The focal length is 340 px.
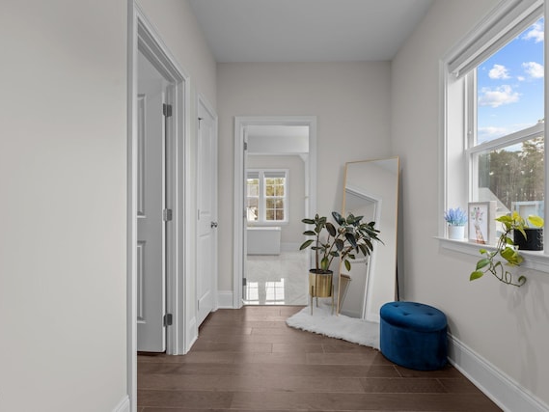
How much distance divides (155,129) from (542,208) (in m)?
2.41

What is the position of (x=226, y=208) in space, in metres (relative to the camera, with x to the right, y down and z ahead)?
(-0.54, 0.03, 3.83)

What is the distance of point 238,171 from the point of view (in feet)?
12.5

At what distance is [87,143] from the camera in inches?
50.7

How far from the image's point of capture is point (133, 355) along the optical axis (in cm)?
167

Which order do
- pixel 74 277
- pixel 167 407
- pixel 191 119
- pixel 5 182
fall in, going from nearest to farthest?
pixel 5 182, pixel 74 277, pixel 167 407, pixel 191 119

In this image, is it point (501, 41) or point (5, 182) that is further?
point (501, 41)

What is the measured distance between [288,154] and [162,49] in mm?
6544

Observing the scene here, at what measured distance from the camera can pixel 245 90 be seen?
3.85 meters

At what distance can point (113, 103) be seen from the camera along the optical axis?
4.89 feet

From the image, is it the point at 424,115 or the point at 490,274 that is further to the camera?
the point at 424,115

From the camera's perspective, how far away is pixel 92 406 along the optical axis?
1345 millimetres

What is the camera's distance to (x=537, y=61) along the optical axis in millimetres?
1814

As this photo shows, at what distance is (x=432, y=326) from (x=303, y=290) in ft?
7.82

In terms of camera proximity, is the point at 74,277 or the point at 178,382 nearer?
the point at 74,277

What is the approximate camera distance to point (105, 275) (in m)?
1.44

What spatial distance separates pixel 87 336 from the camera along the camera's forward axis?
4.28 feet

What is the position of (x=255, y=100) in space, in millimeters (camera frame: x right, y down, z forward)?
(-217, -1179, 3838)

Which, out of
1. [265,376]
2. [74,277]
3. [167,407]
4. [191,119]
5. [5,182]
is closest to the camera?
[5,182]

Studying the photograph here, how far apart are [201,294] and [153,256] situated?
0.85 metres

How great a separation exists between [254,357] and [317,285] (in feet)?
3.77

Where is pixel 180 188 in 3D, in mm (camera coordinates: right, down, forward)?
(-697, -129, 2548)

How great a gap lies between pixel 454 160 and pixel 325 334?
1752 mm
